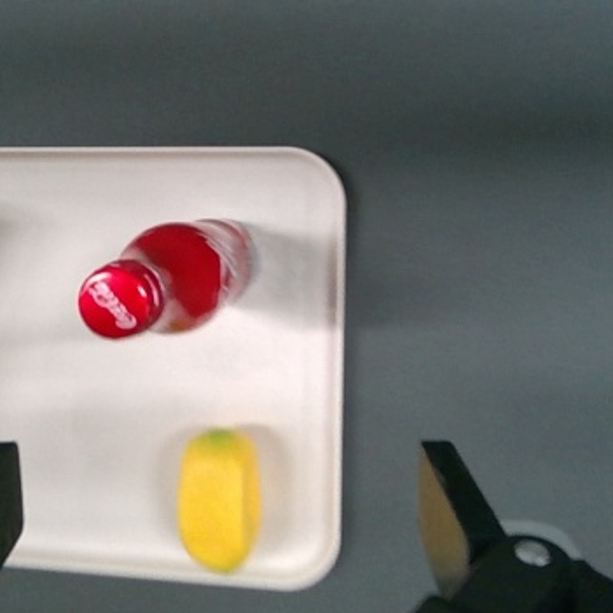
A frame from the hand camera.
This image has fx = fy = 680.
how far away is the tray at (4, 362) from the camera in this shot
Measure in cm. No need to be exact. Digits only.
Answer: 44
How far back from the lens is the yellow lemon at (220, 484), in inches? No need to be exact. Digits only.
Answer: 15
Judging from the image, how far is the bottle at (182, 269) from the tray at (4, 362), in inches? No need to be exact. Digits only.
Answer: 9
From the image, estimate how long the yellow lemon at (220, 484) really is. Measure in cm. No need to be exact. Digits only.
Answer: 8
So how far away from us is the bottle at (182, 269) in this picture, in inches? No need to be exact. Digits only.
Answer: 11
